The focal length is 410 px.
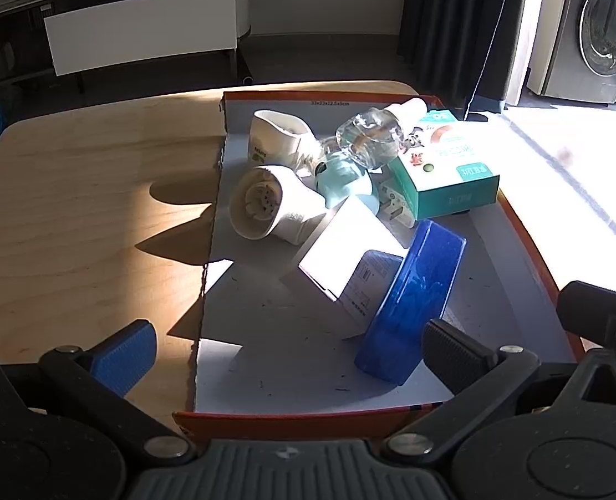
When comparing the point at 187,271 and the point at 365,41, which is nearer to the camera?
the point at 187,271

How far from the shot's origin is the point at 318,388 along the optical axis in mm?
195

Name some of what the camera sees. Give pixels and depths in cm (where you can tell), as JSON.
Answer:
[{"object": "white plug adapter", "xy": [395, 205], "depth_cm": 26.3}, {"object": "white box", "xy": [347, 260], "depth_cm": 20.6}, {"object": "teal-and-white carton", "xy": [448, 169], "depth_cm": 24.0}, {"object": "light wooden table", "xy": [59, 211], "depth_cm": 28.5}, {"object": "shallow cardboard tray", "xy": [533, 250]}, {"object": "clear bottle", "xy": [373, 136]}]

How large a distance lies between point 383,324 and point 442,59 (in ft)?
4.07

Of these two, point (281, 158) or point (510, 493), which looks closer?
point (510, 493)

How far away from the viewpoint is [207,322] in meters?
0.22

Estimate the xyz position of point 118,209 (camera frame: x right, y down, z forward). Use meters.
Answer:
(-0.141, -0.030, 0.289)

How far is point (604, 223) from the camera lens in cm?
98.4

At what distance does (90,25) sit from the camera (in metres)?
0.85

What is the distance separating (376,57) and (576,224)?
917 millimetres

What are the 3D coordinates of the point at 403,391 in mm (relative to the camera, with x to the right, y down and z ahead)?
(47, 69, 192)

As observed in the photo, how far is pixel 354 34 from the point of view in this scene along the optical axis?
142.3 centimetres

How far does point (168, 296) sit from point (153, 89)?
45.12 inches

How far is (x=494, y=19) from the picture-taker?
0.95m

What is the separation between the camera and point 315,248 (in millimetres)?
200

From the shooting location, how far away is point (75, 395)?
71mm

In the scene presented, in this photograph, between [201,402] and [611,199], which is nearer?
[201,402]

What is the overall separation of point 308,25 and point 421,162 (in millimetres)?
1363
